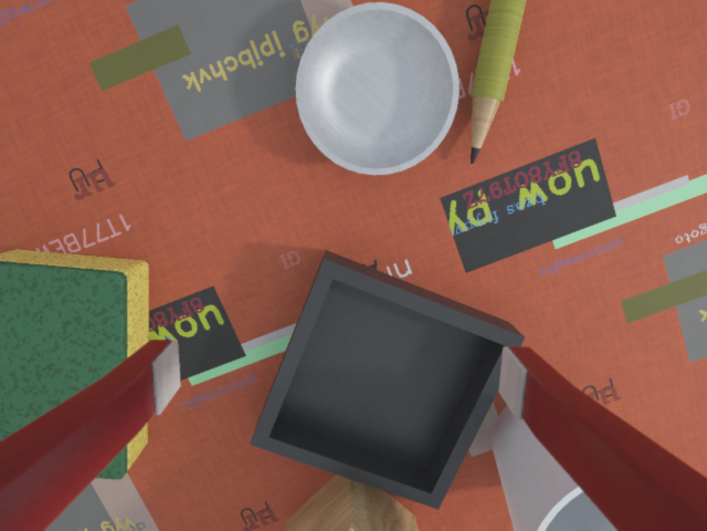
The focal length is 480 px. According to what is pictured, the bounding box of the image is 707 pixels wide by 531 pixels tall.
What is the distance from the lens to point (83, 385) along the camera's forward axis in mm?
241

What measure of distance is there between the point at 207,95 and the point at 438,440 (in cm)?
23.0

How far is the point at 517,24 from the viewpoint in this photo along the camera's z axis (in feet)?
0.746

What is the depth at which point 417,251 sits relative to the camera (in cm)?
26.4

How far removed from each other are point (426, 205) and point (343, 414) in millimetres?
129

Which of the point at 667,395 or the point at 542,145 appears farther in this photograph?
the point at 667,395

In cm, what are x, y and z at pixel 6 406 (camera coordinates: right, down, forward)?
(-17.4, 7.1, 24.2)

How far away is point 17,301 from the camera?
0.231 meters

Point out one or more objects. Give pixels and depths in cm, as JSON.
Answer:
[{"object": "bowl", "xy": [377, 89], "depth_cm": 24.2}, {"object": "marker", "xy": [494, 66], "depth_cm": 23.0}, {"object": "sponge", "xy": [67, 333], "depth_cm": 23.5}, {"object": "tray", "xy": [383, 382], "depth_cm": 27.7}]

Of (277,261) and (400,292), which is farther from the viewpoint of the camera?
(277,261)

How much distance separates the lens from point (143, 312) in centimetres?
25.8

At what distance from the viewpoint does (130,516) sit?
0.968 feet

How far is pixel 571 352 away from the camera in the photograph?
279 millimetres

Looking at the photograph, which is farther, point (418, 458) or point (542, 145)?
point (418, 458)

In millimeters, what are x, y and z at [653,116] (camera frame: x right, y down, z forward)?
(156, -77, 252)

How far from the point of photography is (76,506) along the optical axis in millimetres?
293

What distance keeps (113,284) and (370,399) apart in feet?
0.492

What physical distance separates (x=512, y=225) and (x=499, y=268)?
0.024 meters
